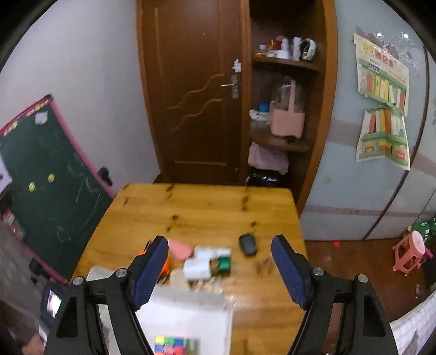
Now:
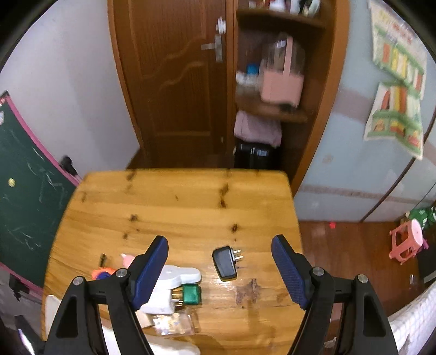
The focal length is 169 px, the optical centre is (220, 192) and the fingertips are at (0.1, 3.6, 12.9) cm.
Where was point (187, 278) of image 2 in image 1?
[222, 253]
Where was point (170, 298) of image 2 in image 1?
[209, 266]
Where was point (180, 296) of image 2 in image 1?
[216, 265]
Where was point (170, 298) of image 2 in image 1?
[208, 266]
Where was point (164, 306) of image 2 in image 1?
[204, 271]
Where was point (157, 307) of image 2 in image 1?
[198, 272]
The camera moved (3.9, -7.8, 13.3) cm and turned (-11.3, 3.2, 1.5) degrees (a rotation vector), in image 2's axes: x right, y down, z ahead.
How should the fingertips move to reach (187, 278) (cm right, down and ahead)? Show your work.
Same point in image 1: (222, 253)
Lens distortion: too large to triangulate
Estimated depth ≈ 24.8 cm
Right of the camera ≈ -5.4 cm
Down from the camera ≈ 14.0 cm
Offset = (right, down, depth) − fingertips = (-5.4, 14.0, 24.8) − (0.1, 3.6, 12.9) = (-5.5, 10.4, 11.9) cm
Between the fingers? no
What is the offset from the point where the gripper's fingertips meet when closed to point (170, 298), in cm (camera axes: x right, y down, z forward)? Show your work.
Same point in image 1: (209, 266)
Lens distortion: too large to triangulate
Estimated depth ≈ 21.7 cm
Right of the camera ≈ -7.8 cm
Down from the camera ≈ 16.5 cm
Offset = (right, down, depth) − fingertips = (-7.8, 16.5, 21.7) − (0.1, 3.6, 12.9) = (-7.9, 12.9, 8.8) cm
Between the fingers? no
